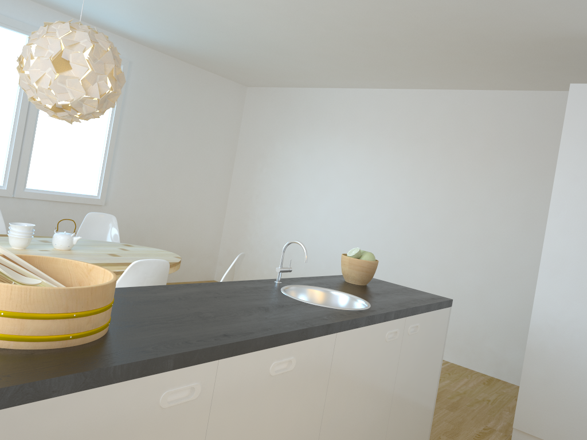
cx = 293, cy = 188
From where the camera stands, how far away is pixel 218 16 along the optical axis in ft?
13.7

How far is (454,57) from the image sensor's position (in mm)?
4186

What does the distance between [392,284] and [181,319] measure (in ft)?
5.60

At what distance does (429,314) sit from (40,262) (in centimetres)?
183

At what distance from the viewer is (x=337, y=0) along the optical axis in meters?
3.40

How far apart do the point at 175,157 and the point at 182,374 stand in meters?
5.11

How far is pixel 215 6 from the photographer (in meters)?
3.93

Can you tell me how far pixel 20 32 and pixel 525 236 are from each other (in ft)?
16.3

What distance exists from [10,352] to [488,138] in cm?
471

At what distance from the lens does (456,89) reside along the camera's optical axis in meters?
5.19

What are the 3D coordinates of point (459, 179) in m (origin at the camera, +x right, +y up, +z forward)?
(1.67, 0.08, 5.10)

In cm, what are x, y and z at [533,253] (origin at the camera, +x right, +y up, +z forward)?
(219, -60, 462)

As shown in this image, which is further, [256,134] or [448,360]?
[256,134]

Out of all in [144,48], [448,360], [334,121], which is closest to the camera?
[448,360]

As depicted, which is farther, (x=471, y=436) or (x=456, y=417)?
(x=456, y=417)

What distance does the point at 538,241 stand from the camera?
15.1 ft

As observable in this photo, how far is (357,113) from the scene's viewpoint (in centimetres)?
589

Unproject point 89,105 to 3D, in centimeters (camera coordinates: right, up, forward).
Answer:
(-126, 51, 314)

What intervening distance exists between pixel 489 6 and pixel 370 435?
2.51 metres

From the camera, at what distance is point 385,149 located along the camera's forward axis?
563 cm

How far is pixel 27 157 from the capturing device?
4742 millimetres

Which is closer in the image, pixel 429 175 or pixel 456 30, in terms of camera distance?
pixel 456 30

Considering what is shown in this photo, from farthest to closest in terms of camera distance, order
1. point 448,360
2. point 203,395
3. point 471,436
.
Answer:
point 448,360
point 471,436
point 203,395
